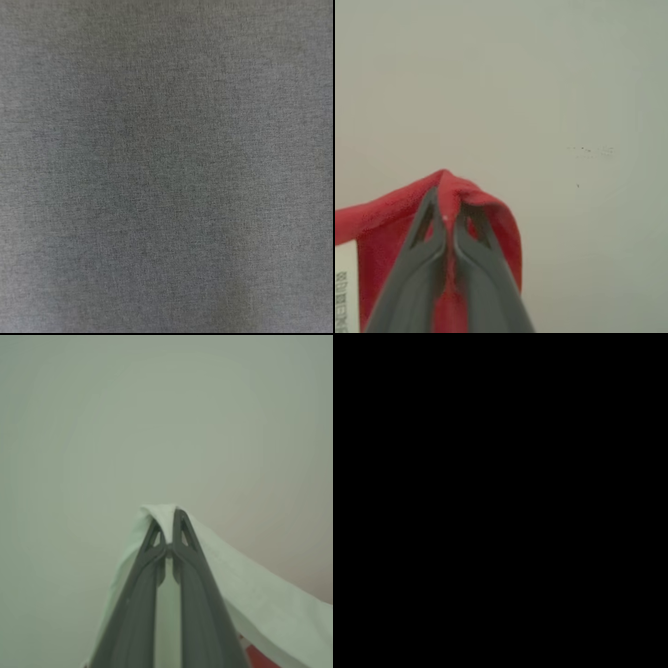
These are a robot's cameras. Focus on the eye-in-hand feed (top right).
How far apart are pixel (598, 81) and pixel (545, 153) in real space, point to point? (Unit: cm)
It comes to 7.3 cm.
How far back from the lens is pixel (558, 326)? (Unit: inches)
Approximately 12.3 in.
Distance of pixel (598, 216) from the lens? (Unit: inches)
About 12.0 in from the camera.
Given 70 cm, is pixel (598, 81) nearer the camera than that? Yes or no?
Yes
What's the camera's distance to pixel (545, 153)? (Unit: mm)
Roughly 307 mm from the viewpoint.
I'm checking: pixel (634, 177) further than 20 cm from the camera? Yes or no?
Yes
